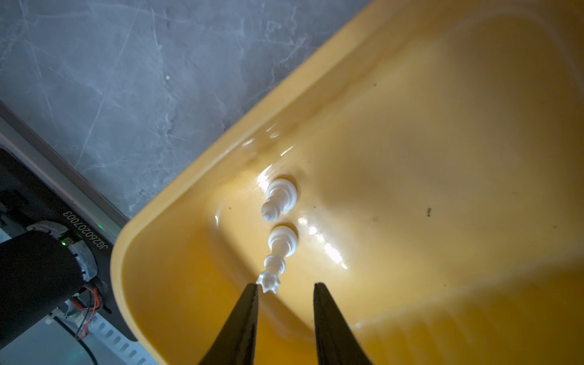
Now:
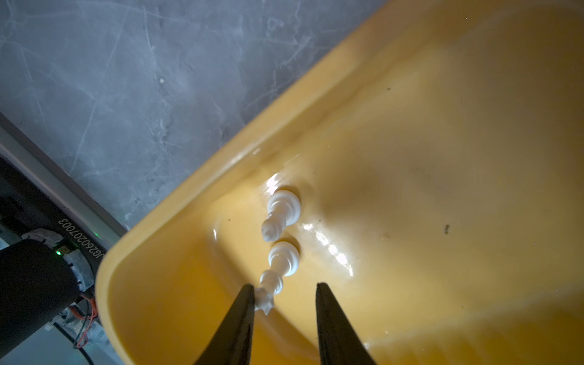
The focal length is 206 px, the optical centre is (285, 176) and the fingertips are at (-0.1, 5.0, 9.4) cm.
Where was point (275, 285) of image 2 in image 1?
[278, 266]
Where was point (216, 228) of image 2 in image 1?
[218, 215]
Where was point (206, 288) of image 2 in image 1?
[209, 273]
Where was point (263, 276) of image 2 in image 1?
[267, 260]
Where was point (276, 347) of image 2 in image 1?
[274, 330]
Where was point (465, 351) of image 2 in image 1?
[447, 325]
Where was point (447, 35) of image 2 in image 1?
[428, 35]
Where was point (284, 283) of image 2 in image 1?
[286, 262]
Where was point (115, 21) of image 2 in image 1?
[125, 21]
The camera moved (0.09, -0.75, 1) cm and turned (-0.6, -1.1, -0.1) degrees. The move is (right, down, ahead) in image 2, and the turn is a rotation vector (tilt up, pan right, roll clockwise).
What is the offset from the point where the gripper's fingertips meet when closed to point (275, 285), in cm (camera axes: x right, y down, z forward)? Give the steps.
Same point in image 1: (278, 266)
Lens distortion: small
Corrected for the turn = (278, 266) rotated by (0.6, 1.1, 0.1) degrees = (282, 263)
Disparity in y = 263 - 285 = -22 px
Pixels from centre = 263 - 176 = 87 px
Depth = (focal length · move down - pixels from centre · move ahead) / disparity = (206 · (-0.75) - 87 · 1) / (-22) = (-154.5 - 87) / (-22) = -241.5 / (-22) = 11.0 cm
Right of the camera ≈ -0.5 cm
Down from the camera ≈ 5.5 cm
Offset = (right, down, depth) - fingertips = (-0.5, 5.5, 11.0) - (-0.1, 5.0, 9.4) = (-0.4, 0.5, 1.6) cm
Between the fingers? maybe
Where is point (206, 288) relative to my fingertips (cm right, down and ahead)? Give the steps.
Same point in image 1: (209, 273)
Lens distortion: small
Corrected for the turn = (209, 273) rotated by (0.6, 1.1, 0.1) degrees = (214, 270)
Disparity in y = 270 - 288 = -18 px
Pixels from centre = 270 - 176 = 94 px
Depth = (focal length · move down - pixels from centre · move ahead) / disparity = (206 · (-0.75) - 94 · 1) / (-18) = (-154.5 - 94) / (-18) = -248.5 / (-18) = 13.8 cm
Right of the camera ≈ -5.3 cm
Down from the camera ≈ 7.0 cm
Offset = (right, down, depth) - fingertips = (-5.3, 7.0, 13.8) - (-0.1, 5.0, 9.4) = (-5.2, 2.0, 4.4) cm
Between the fingers? no
